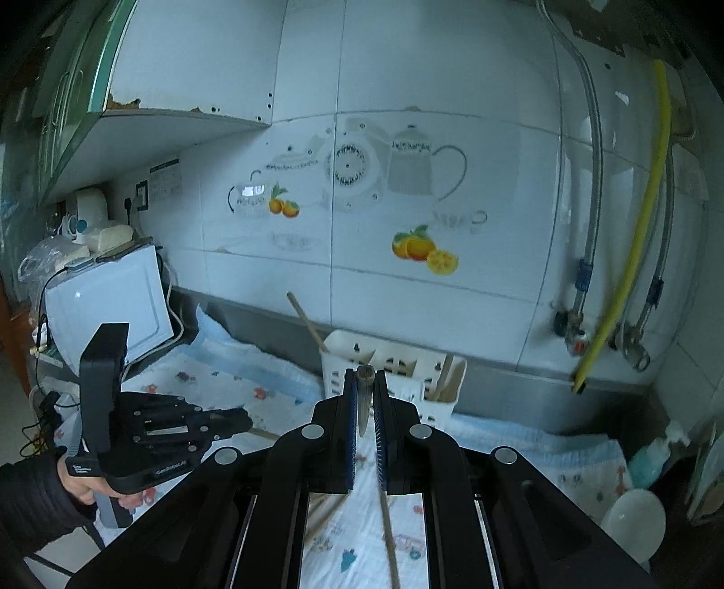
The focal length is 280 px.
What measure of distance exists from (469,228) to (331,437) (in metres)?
0.352

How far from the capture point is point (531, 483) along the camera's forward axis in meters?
0.052

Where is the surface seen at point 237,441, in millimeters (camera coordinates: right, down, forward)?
(-192, 208, 368)

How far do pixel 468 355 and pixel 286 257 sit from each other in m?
0.354

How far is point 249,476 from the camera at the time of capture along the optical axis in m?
0.065

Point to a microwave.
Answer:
[107, 308]

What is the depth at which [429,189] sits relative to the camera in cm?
35.4

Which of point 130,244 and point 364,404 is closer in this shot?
point 364,404

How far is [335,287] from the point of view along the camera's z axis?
0.467 metres

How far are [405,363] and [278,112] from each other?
0.462m

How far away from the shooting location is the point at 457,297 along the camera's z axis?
15.68 inches

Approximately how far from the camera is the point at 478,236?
35.4 centimetres

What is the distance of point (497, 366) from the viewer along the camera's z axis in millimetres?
398

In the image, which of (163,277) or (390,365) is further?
(163,277)

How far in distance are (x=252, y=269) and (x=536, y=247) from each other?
0.498 m

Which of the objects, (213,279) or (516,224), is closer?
(516,224)

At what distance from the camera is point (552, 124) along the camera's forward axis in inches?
9.75

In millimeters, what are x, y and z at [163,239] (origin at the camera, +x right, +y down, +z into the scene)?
(-541, -186, 604)
